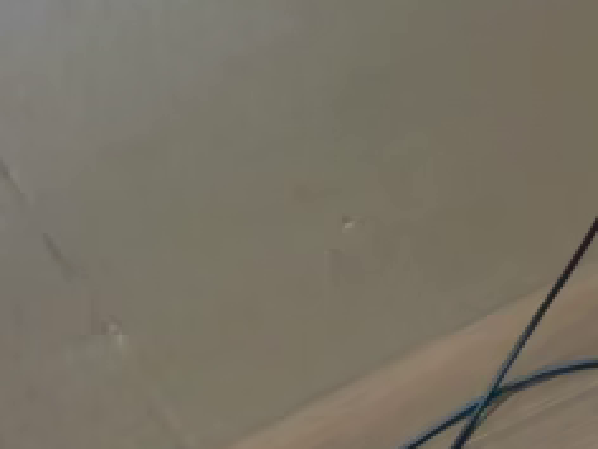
Prompt: When you look at this picture and think about how far things are from the camera, which would you say is nearer, the spot at pixel (13, 161) or the spot at pixel (454, 399)?
Response: The spot at pixel (454, 399)

Prompt: What distance separates the spot at pixel (505, 277) from the camera? Give it in cm.
Response: ~62.4 cm

Prompt: What is the distance between the camera and the spot at pixel (198, 158)? Give it in cm.
Response: ~61.0 cm

Prompt: How far is the spot at pixel (449, 69) from where the picture was taken? Give it in cm.
Response: ~59.3 cm

Prompt: What's the camera depth reading for the spot at pixel (350, 287)? Give it in cm.
Response: ~62.8 cm

Prompt: Give the 3D distance separating the spot at pixel (350, 287) and the spot at pixel (454, 399). Give it in cm.
Response: ~13.3 cm

Prompt: Is the spot at pixel (551, 204) more distant from the camera than 90 cm?
Response: No

